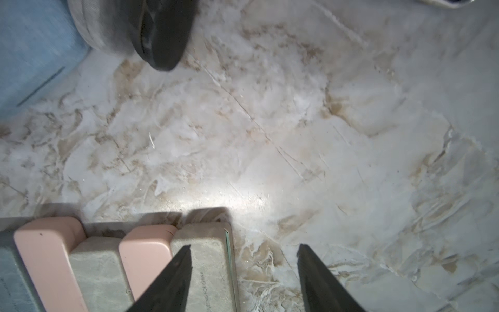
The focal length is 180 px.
To grasp the pink case seen at (144, 246), the jaws have to slide left.
The approach-axis offset between the TCP and the pink case seen at (144, 246) is 8cm.
